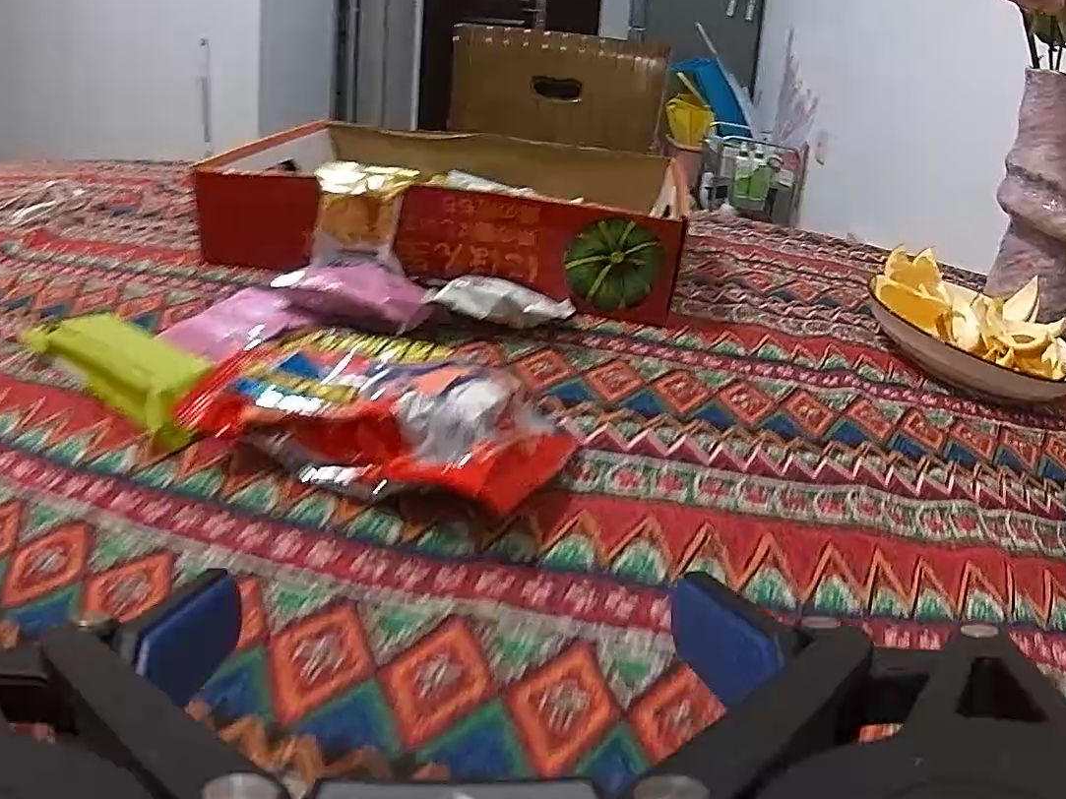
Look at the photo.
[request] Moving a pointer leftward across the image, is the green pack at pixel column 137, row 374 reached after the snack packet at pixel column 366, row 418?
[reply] yes
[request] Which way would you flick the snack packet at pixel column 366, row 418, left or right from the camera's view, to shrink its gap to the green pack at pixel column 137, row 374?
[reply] left
